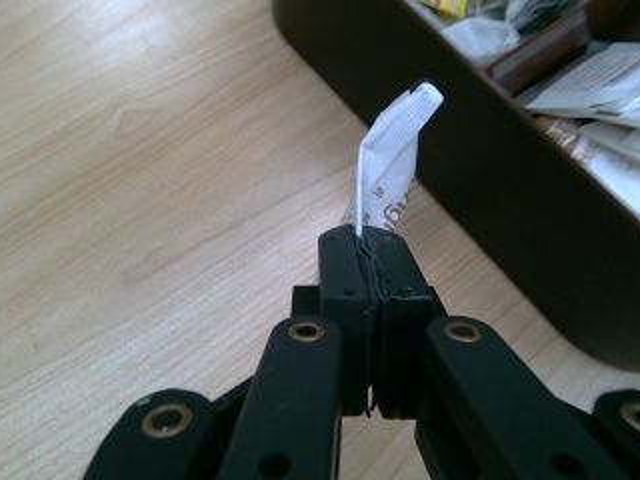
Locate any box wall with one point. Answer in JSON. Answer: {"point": [539, 223]}
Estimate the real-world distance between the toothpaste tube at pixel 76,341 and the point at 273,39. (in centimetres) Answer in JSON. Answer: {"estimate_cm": null}
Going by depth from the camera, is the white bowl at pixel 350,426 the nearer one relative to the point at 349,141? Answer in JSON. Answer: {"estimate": null}
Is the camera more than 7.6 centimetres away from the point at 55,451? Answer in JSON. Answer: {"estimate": true}
